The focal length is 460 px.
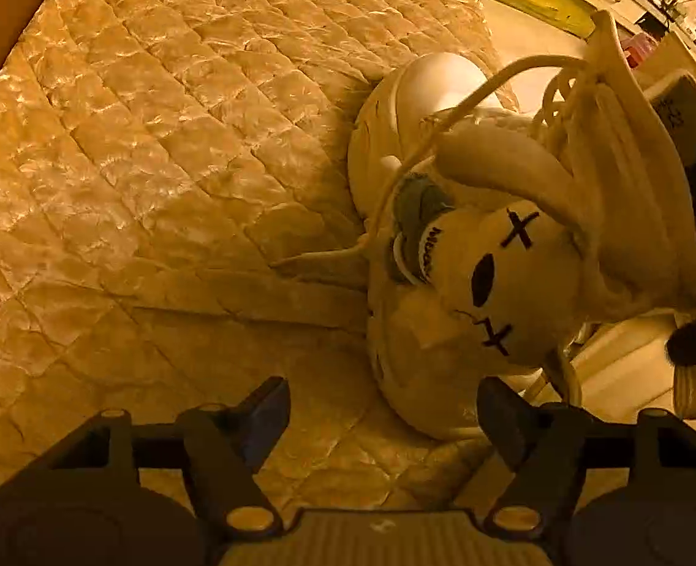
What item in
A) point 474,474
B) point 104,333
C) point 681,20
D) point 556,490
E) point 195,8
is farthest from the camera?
point 681,20

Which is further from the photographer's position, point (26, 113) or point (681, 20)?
point (681, 20)

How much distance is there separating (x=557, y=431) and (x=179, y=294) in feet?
0.63

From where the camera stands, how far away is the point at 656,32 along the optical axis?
5.188ft

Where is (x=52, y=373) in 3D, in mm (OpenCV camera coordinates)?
(-142, 43, 181)

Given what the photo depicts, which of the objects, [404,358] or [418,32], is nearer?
[404,358]

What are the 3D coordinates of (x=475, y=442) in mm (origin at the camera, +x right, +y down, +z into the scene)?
(76, 97, 254)

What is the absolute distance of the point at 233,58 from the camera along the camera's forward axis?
30.2 centimetres

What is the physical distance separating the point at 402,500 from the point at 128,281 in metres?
0.18

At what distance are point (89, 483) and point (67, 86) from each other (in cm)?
26.9

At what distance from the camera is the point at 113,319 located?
203mm

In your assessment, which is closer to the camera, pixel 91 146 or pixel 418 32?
pixel 91 146

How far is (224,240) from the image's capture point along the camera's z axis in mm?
244

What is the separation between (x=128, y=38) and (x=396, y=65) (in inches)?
8.96

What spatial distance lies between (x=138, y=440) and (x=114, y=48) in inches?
11.41

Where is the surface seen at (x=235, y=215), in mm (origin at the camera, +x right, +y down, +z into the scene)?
(-65, -38, 253)

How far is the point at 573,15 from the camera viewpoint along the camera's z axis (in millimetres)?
1557

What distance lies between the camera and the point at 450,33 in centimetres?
43.0

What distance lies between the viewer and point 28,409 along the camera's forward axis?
169mm

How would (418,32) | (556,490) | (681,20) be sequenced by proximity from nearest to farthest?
(556,490)
(418,32)
(681,20)

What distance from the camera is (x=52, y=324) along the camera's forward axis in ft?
0.61

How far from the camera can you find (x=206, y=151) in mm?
257

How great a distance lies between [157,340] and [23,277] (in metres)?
0.08
